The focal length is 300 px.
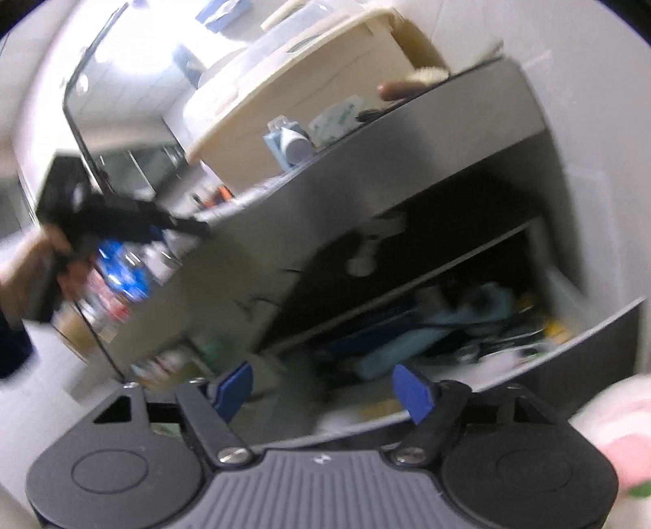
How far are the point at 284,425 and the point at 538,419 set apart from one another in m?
0.394

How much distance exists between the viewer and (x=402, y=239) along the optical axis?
0.478 m

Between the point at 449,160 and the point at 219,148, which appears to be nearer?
the point at 449,160

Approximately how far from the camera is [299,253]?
0.290 meters

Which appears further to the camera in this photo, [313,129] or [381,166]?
[313,129]

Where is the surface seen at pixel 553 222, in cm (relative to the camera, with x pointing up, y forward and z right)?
(9.0, 28.7, 27.9)

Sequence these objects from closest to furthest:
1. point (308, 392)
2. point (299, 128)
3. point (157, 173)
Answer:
point (299, 128) → point (308, 392) → point (157, 173)

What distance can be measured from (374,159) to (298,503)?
0.245 meters

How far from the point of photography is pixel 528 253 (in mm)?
310

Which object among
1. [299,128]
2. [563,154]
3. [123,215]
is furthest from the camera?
[299,128]

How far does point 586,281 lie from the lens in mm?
259

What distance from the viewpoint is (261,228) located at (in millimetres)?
281

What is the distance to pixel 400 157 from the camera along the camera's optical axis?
0.228 metres

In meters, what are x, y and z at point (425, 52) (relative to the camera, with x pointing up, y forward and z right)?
(0.380, 0.342, 0.155)

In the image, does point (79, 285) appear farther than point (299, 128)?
No

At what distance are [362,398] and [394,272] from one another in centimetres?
19.7

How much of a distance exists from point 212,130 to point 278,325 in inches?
13.64

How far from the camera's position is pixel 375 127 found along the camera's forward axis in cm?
21.7

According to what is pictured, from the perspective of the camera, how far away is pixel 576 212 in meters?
0.218

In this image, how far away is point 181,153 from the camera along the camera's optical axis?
230.6 cm

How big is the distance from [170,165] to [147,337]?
8.346 feet

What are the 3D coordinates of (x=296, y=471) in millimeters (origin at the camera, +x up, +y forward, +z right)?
(-34, 51, -6)

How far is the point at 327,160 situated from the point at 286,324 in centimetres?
30.3
